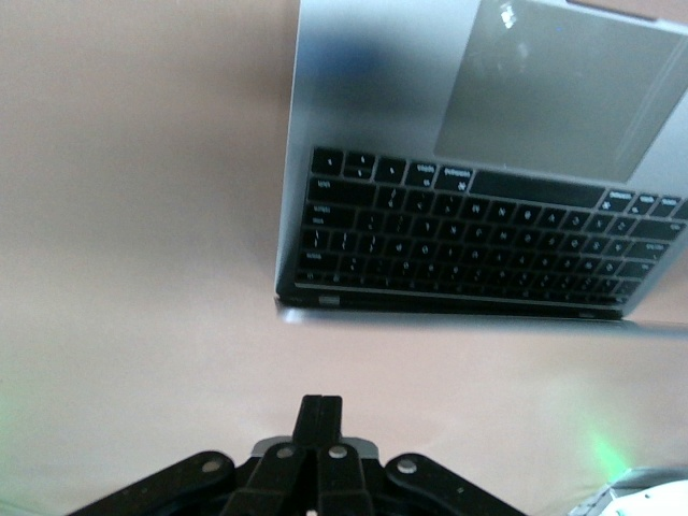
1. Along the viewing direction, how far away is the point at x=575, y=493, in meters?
~0.621m
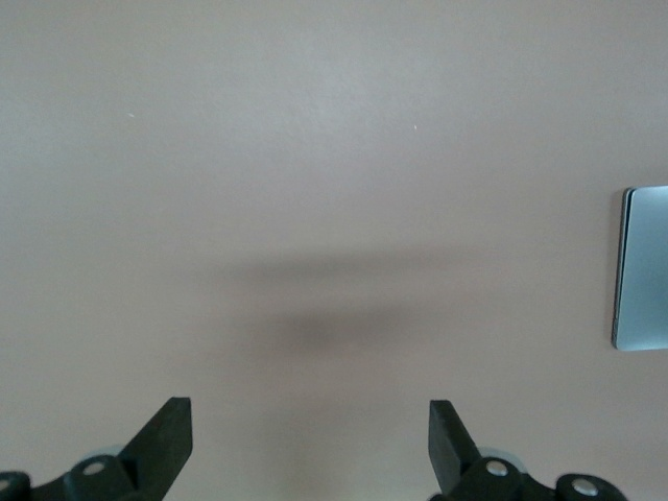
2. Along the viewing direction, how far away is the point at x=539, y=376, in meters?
~0.534m
